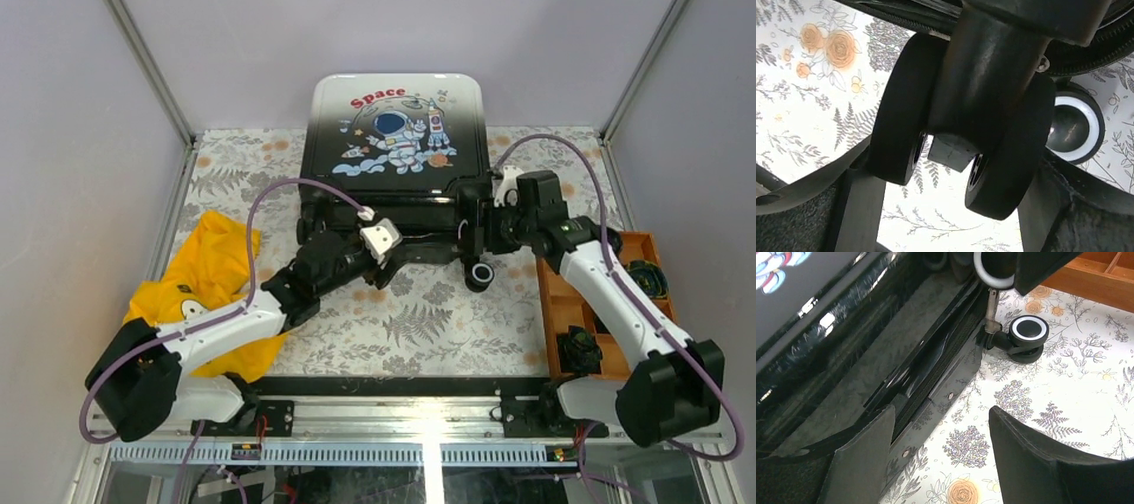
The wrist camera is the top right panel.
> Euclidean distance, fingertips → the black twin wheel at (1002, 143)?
5.8 cm
